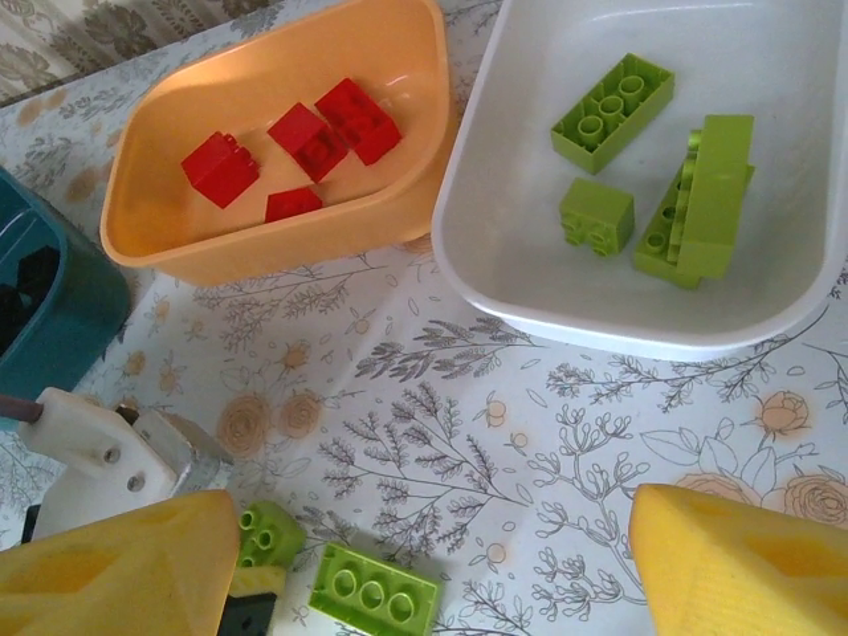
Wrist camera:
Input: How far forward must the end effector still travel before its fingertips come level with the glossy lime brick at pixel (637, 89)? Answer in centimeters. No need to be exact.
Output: It's 24 cm.
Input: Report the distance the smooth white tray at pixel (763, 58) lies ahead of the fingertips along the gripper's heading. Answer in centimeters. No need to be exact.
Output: Approx. 25 cm.
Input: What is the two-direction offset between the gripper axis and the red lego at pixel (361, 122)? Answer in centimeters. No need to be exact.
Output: It's 4 cm left and 4 cm up in the gripper's frame.
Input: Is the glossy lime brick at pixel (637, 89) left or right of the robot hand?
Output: Easy: right.
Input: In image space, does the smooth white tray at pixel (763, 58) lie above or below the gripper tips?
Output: The smooth white tray at pixel (763, 58) appears above the gripper tips in the camera image.
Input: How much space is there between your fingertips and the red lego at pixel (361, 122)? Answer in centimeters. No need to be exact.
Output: Looks like 31 cm.
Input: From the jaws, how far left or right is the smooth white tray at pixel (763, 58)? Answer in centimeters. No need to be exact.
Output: 19 cm right, more or less.
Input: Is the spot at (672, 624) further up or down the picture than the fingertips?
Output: The spot at (672, 624) is further down in the picture.
